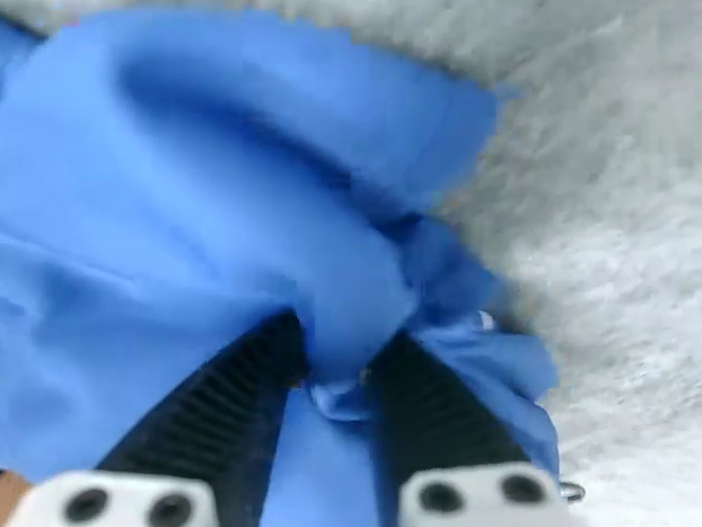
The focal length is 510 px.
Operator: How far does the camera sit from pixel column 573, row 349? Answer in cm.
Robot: 16.7
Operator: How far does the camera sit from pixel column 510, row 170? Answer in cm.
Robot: 10.9
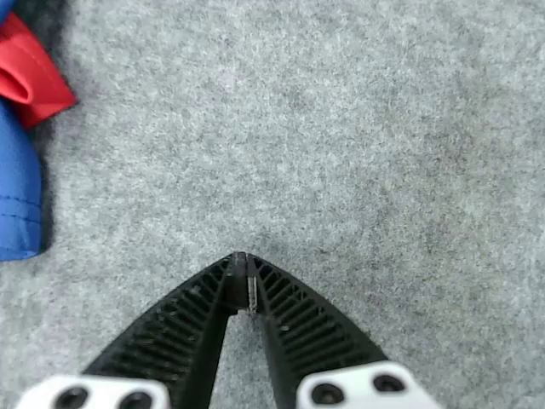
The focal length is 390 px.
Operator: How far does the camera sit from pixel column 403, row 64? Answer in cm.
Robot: 15.2
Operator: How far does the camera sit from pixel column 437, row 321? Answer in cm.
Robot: 14.1
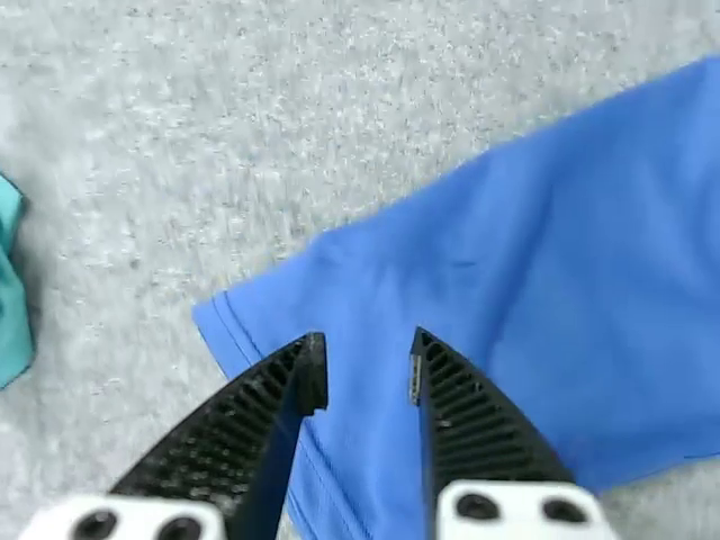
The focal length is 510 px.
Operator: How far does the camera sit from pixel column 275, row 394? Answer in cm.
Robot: 10.8
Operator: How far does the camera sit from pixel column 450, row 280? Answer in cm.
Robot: 23.3
